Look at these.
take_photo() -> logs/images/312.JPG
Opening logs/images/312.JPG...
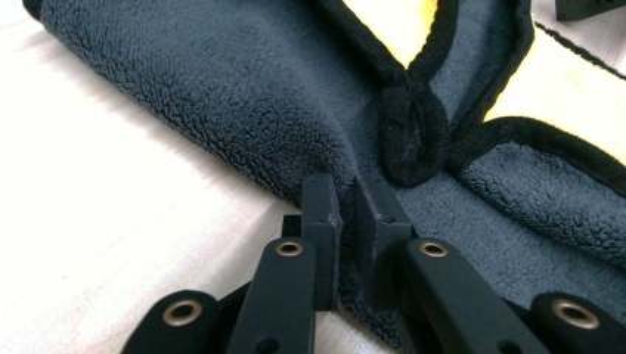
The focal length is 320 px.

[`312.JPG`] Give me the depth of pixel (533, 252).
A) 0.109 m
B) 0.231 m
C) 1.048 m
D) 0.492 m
A
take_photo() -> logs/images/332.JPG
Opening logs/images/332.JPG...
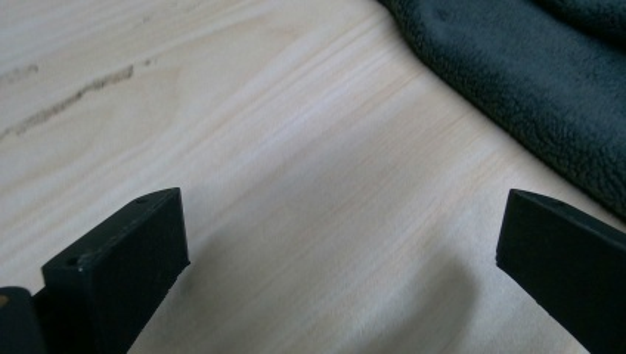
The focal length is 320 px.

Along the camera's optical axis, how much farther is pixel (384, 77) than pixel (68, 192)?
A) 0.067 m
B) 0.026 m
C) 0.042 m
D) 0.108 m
B
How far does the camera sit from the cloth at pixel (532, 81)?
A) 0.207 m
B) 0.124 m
B
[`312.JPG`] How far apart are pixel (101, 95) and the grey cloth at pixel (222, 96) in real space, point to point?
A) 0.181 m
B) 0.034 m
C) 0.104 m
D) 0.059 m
D
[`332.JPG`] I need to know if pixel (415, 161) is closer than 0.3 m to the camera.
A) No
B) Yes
B
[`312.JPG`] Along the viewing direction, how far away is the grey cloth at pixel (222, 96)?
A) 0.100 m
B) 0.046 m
A
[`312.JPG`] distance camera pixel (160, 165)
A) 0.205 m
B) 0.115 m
B
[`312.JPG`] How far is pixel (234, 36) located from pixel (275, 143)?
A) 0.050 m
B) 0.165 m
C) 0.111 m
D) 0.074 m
A
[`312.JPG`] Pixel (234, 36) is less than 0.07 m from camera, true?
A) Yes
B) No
B
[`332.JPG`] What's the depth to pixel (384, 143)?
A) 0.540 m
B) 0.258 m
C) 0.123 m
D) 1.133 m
C
